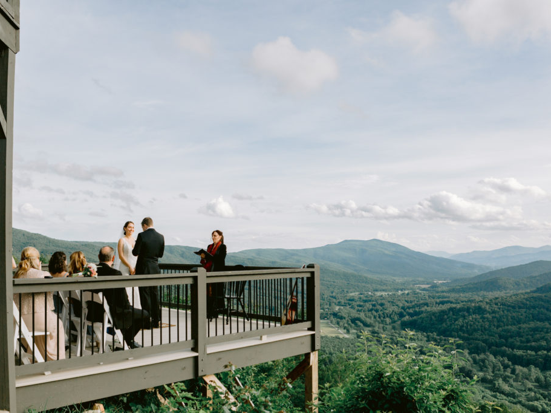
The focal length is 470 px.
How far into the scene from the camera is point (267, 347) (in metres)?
7.95

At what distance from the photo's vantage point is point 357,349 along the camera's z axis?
8096 millimetres

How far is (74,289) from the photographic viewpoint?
5.35 meters

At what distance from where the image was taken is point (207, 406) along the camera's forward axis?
679 centimetres

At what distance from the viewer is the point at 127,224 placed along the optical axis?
782cm

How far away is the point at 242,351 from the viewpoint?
7.49 metres

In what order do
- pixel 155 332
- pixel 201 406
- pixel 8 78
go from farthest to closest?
pixel 155 332
pixel 201 406
pixel 8 78

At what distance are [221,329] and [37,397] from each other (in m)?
4.06

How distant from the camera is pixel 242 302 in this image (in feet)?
30.8

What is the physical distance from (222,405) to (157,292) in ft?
8.25

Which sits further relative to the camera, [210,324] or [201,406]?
[210,324]

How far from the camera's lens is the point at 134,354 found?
6174 millimetres

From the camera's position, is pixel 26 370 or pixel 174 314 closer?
pixel 26 370

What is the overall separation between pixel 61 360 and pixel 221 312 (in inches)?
173

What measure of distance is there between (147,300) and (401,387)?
4189mm

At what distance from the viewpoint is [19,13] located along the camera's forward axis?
4961mm

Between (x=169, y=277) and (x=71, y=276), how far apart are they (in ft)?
4.65

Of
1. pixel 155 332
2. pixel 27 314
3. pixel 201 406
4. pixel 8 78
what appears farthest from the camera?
pixel 155 332

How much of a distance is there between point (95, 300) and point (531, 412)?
258 feet

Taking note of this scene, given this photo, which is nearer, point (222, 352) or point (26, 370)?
point (26, 370)

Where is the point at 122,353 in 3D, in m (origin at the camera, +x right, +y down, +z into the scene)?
(-1.99, 1.91, 6.07)

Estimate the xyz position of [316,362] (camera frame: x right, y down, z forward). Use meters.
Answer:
(0.79, 3.04, 9.13)

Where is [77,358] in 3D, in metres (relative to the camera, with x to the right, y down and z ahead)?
(-2.38, 1.82, 5.60)
